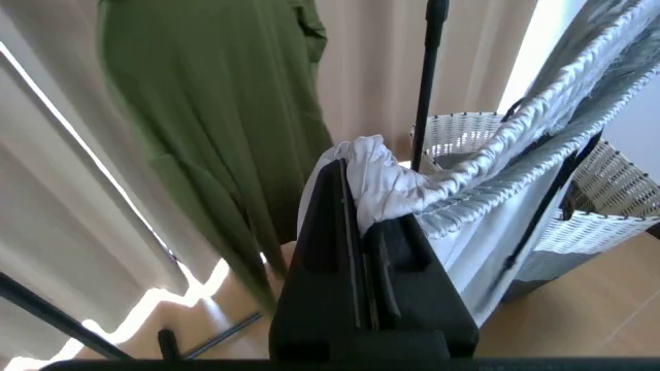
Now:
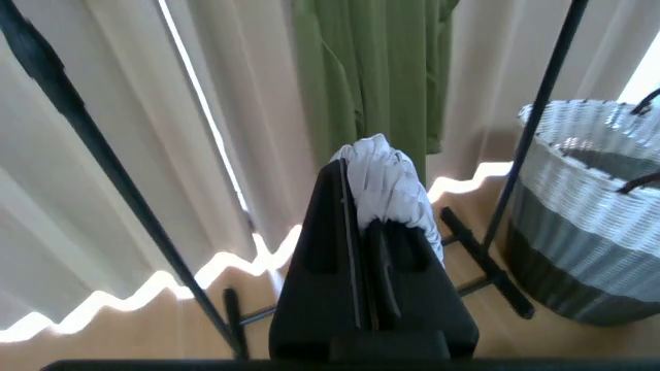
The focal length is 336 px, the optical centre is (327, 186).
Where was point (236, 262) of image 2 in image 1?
[168, 296]
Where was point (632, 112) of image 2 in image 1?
[502, 120]
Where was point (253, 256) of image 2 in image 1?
[184, 288]
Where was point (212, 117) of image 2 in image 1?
[108, 173]
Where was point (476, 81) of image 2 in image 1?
[374, 99]
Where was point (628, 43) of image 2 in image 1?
[504, 49]
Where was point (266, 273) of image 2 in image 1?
[201, 302]
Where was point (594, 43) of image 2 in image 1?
[475, 53]
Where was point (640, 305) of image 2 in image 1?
[525, 284]
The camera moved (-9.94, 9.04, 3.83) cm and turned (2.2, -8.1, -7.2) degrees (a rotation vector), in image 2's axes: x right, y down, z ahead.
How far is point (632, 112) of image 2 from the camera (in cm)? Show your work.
In image 1: (502, 120)
Lens distortion: small
Corrected for the turn = (502, 120) rotated by (-2.2, 8.1, 7.2) degrees = (573, 155)
Parallax in x = 573 - 632 = -59 px
Pixels from centre = 573 - 327 = 246 px
Depth = (focal length × move right - pixels from centre × move ahead) / parallax = (336 × (-9.94) - 246 × 3.83) / (-59) = (-3339.84 - 942.18) / (-59) = -4282.02 / (-59) = 72.6 cm
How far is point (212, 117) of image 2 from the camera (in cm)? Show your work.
In image 1: (108, 173)
Lens distortion: small
Corrected for the turn = (108, 173) rotated by (-2.2, 8.1, 7.2) degrees = (173, 164)
Parallax in y = 164 - 117 = 47 px
Pixels from centre = 164 - 186 = -22 px
Depth = (focal length × move down - pixels from centre × move ahead) / parallax = (336 × 9.04 - (-22) × 3.83) / 47 = (3037.44 - (-84.26)) / 47 = 3121.7 / 47 = 66.4 cm
